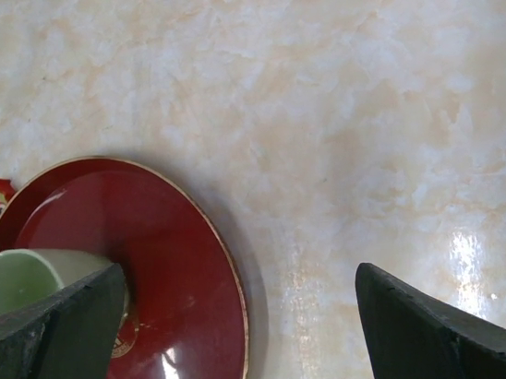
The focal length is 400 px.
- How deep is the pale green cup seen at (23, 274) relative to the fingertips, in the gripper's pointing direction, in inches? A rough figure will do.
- 3 inches.
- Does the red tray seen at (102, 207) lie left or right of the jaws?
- Left.
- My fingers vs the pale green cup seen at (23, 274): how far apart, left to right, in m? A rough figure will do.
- 0.17 metres to the left.
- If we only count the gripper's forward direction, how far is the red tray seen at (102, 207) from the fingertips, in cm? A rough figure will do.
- 17 centimetres.
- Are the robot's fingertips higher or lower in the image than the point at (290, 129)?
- Lower.
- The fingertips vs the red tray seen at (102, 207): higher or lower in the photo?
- Lower.
